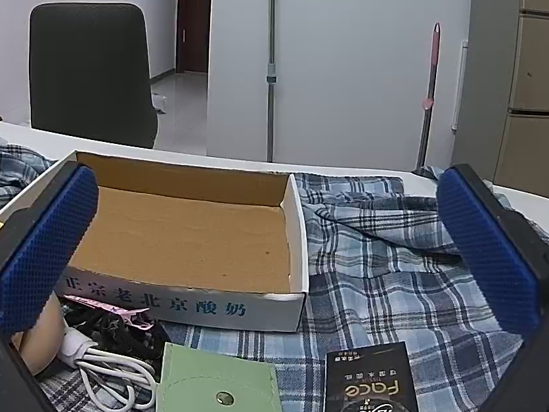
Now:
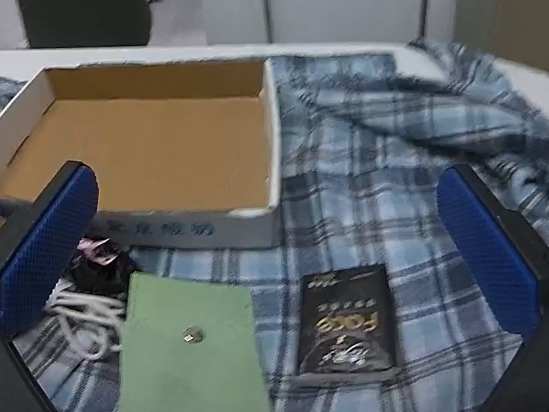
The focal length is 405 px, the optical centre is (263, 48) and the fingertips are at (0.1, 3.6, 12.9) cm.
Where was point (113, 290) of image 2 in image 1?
[148, 355]
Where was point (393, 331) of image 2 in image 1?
[413, 397]
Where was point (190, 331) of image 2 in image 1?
[220, 395]
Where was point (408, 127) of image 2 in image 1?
[417, 237]
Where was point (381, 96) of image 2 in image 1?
[393, 212]
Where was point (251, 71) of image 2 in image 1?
[274, 183]
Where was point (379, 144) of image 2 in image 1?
[390, 253]
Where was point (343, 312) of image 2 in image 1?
[368, 380]
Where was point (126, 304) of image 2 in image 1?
[159, 368]
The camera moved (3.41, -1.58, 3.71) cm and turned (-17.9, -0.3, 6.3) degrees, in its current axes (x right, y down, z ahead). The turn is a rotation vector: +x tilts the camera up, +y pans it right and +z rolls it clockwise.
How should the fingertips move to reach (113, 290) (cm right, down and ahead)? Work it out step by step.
In image 1: (148, 355)
Lens distortion: too large to triangulate
Estimated depth ~ 18.4 cm
Right of the camera ~ -8.3 cm
Down from the camera ~ 13.4 cm
From the fingertips = (right, down, depth) - fingertips = (-8.3, 13.4, 18.4) - (0.1, 3.6, 12.9) = (-8.4, 9.8, 5.5) cm
Between the fingers? no
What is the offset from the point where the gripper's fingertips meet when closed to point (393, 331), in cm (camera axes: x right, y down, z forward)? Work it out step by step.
In image 1: (413, 397)
Lens distortion: too large to triangulate
Estimated depth ~ 15.1 cm
Right of the camera ~ 6.2 cm
Down from the camera ~ 13.5 cm
From the fingertips = (right, down, depth) - fingertips = (6.2, 13.5, 15.1) - (0.1, 3.6, 12.9) = (6.1, 9.9, 2.2) cm
Between the fingers? no
